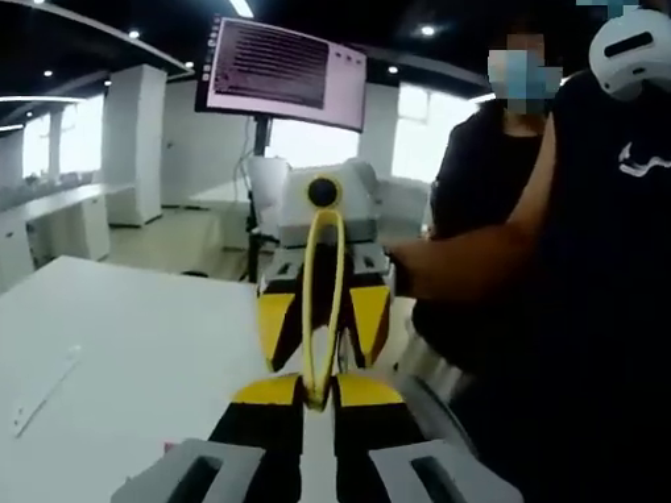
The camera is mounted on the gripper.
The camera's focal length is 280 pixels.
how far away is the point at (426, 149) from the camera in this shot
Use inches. 172.0 in
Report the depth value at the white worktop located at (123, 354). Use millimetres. 450 mm
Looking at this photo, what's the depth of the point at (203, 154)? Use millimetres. 4132 mm
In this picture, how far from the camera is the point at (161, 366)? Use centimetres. 45.8 cm
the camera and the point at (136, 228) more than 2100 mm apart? yes
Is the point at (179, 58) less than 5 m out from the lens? yes
